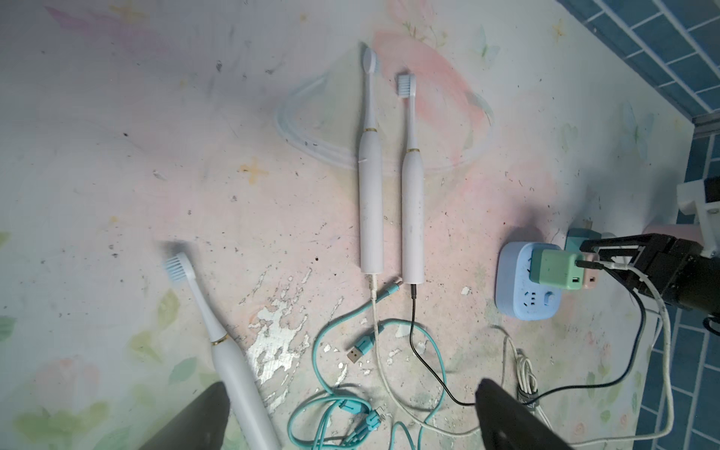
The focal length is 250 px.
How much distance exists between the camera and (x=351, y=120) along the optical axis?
25.9 cm

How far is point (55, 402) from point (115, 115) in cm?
21.1

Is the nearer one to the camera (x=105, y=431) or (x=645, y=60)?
(x=105, y=431)

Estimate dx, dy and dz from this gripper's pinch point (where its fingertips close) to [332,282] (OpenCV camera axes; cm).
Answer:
(-2.1, -0.9, 16.9)

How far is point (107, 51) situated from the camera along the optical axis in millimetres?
190

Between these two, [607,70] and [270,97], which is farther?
[607,70]

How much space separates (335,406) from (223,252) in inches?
7.61

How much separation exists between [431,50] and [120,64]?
29.4 cm

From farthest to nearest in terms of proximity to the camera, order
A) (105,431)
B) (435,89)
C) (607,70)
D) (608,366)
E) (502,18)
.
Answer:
1. (608,366)
2. (607,70)
3. (502,18)
4. (435,89)
5. (105,431)

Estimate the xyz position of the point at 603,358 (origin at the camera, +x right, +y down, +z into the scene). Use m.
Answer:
(0.458, 0.198, 0.457)

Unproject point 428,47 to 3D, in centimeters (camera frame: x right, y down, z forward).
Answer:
(8.7, -20.5, 28.5)

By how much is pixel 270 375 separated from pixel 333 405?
7.4 cm

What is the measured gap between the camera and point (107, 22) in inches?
7.43

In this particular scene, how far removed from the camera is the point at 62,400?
0.19 m

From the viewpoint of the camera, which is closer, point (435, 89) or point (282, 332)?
point (282, 332)

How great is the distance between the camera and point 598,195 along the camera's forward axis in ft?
1.37

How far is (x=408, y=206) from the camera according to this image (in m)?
0.27

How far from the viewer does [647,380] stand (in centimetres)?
53.5

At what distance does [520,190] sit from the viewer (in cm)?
35.3

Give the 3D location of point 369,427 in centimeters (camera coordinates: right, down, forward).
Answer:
(2.0, 19.3, 27.9)

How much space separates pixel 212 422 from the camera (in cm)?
8.1

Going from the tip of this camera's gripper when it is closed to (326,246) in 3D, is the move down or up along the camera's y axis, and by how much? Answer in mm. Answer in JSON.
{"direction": "up", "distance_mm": 45}

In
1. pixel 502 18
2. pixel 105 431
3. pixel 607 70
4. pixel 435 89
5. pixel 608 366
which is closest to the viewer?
pixel 105 431

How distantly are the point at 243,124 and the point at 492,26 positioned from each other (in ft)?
1.07

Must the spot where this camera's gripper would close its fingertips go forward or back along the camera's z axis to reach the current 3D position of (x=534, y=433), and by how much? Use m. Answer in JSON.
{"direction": "back", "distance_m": 0.030}

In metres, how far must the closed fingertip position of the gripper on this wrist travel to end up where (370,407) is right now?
0.22

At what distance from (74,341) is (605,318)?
72.0 cm
